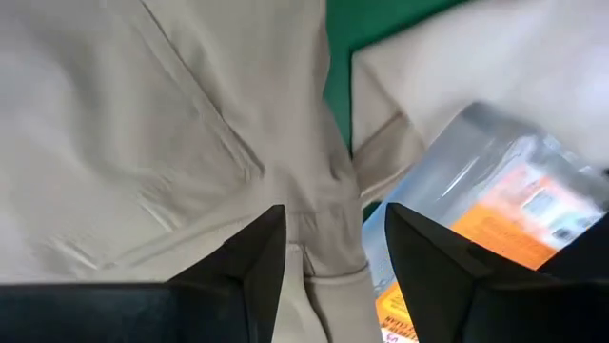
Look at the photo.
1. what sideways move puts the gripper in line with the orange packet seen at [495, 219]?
3.2 inches right
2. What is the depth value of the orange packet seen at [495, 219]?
about 5.9 inches
